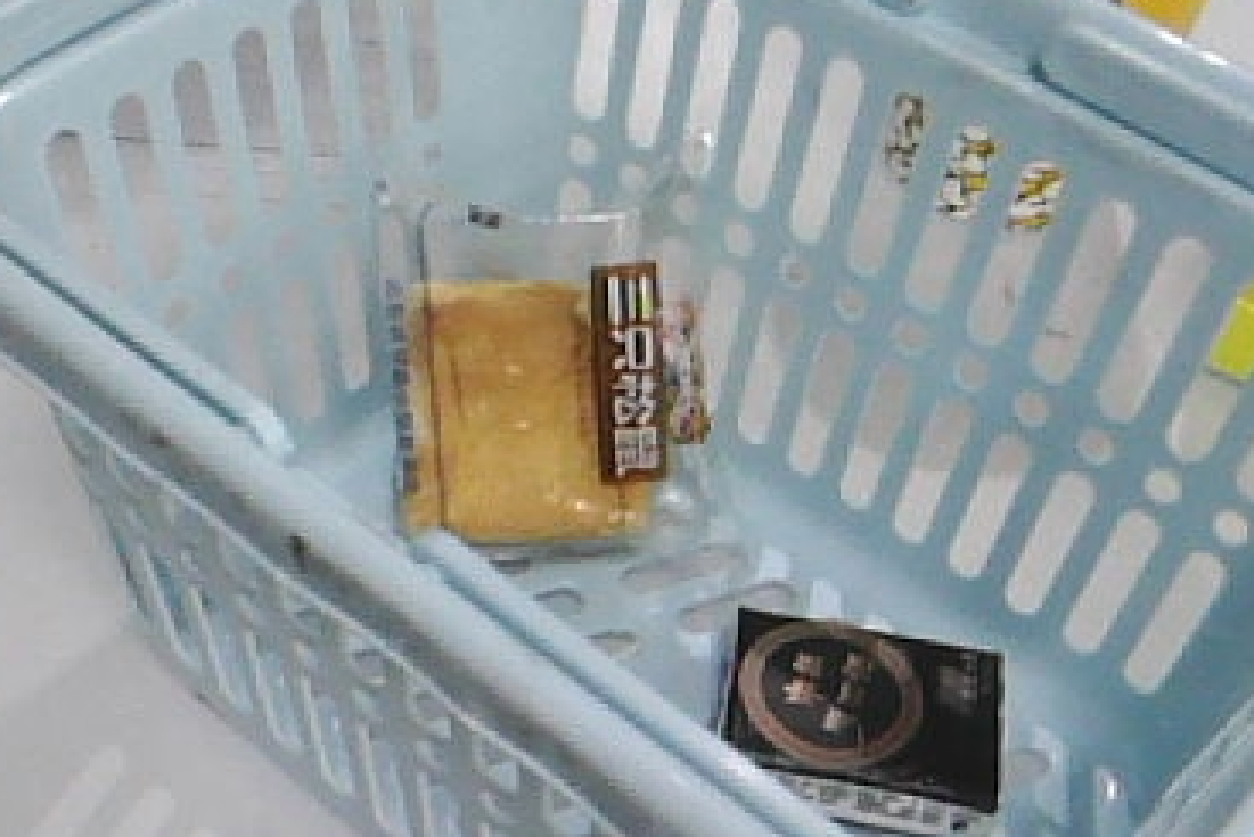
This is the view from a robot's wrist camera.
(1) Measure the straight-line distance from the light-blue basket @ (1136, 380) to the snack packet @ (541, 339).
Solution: Best guess: 15.6 centimetres.
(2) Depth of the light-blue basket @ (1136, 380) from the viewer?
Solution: Roughly 40.5 centimetres.
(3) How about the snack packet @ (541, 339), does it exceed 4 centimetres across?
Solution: yes
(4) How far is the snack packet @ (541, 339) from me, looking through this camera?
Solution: Approximately 46.5 centimetres.
